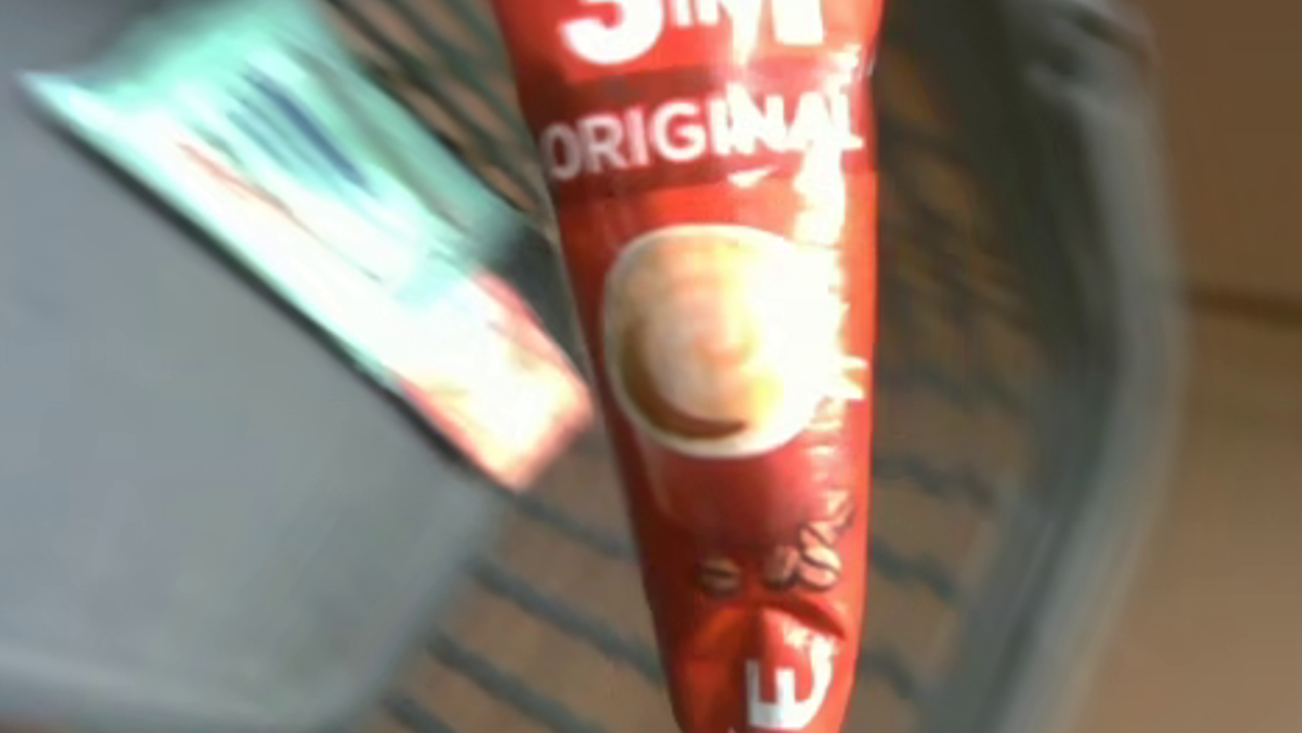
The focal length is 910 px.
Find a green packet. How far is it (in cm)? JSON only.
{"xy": [230, 101], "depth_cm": 25.4}
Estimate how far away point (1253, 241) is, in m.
0.482
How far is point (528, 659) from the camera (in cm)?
36.1
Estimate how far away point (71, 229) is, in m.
0.257
